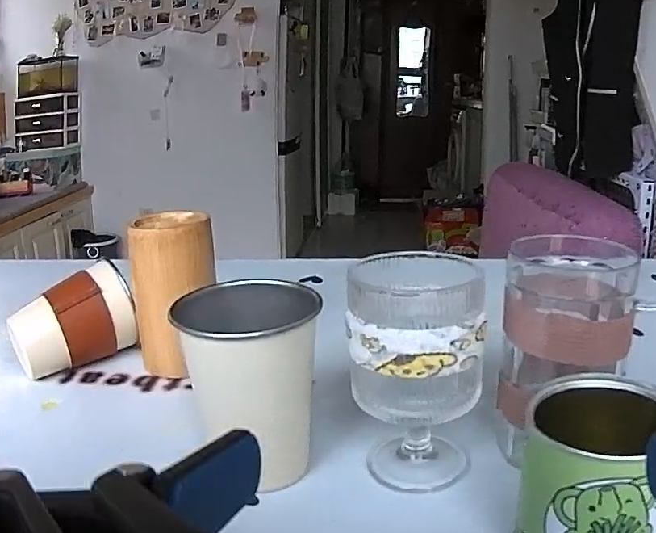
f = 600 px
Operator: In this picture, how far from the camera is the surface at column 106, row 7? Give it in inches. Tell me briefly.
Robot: The z-distance from the camera to the surface at column 106, row 7 is 112.9in.
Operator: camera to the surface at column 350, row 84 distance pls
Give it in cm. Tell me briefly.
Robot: From the lens, the surface at column 350, row 84 is about 453.0cm away.
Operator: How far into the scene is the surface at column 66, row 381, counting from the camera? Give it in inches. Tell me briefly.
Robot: The estimated depth of the surface at column 66, row 381 from the camera is 17.9in.
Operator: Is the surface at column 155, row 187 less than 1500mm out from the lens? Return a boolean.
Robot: false
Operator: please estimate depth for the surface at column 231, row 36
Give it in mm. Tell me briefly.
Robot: In camera coordinates, the surface at column 231, row 36 has a depth of 2843mm.
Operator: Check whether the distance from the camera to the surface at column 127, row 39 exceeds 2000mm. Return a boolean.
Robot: true
